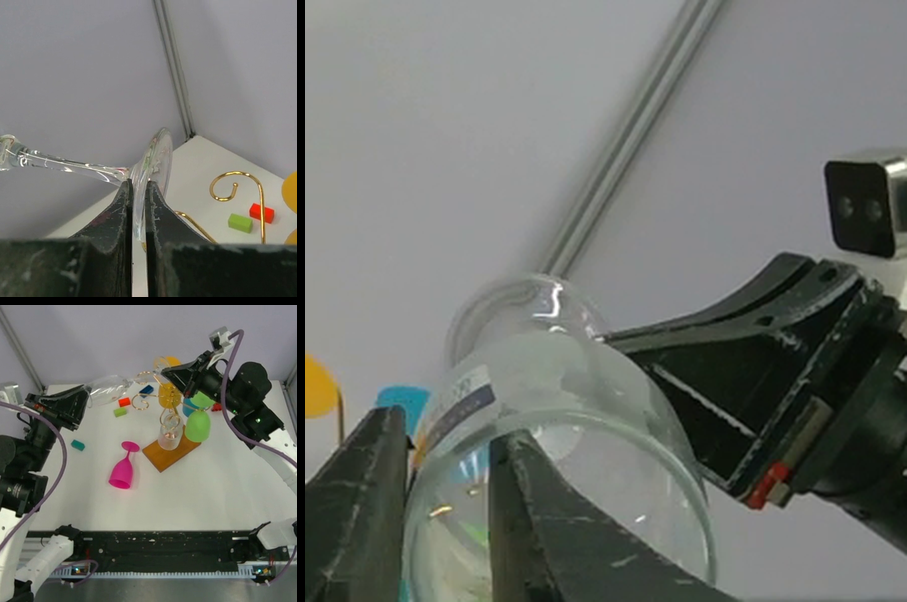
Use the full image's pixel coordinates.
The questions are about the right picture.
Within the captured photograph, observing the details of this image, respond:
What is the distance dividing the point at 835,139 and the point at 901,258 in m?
0.58

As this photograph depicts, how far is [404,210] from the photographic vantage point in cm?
88.4

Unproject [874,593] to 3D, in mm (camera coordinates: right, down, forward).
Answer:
(249, 280, 884)

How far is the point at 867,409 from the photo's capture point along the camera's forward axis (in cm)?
36.4

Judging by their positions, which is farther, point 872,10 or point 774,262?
point 872,10

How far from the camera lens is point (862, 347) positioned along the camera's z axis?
0.36 m

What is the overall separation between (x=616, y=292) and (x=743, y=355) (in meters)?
0.71

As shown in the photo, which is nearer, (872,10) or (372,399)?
(872,10)

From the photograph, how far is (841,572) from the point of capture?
90.1cm

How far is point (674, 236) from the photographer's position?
102.4 cm

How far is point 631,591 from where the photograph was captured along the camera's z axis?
0.08 metres

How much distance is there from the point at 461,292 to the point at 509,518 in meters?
0.94

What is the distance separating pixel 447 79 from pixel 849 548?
60.1 centimetres

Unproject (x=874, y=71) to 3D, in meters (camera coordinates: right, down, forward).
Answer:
(0.253, -0.223, 0.913)

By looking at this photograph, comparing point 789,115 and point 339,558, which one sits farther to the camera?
point 789,115

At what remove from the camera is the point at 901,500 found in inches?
15.29

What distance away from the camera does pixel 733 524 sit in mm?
968

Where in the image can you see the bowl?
[573, 441]
